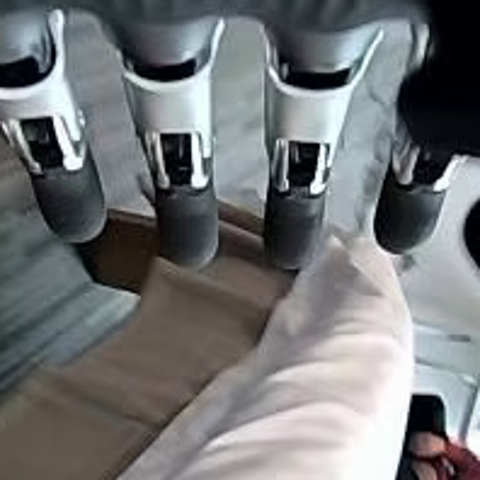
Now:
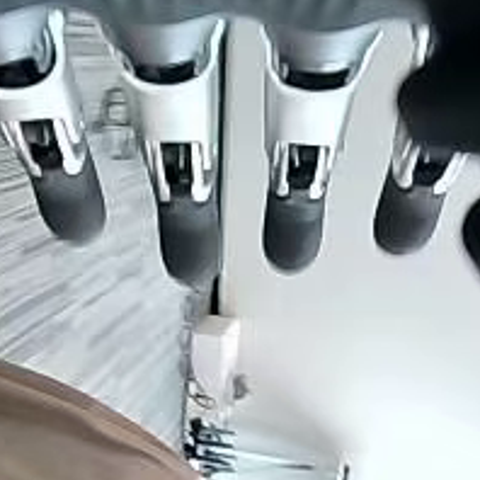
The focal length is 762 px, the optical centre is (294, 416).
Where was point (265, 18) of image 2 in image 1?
on the gripper
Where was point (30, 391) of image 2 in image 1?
hidden
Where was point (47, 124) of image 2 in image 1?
on the gripper
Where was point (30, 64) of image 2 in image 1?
on the gripper
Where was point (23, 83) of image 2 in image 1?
on the gripper
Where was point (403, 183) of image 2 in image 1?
on the gripper
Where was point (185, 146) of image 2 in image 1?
on the gripper
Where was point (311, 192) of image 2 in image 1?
on the gripper
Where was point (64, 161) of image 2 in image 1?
on the gripper
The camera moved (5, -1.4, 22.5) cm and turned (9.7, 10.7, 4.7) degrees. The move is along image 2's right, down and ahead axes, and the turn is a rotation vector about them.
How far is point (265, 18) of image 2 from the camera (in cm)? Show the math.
In image 1: it moves with the camera, so can't triangulate
Depth by eye: about 8.3 cm
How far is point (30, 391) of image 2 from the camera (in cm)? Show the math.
In image 1: hidden, so can't triangulate
Depth by eye: about 77.2 cm
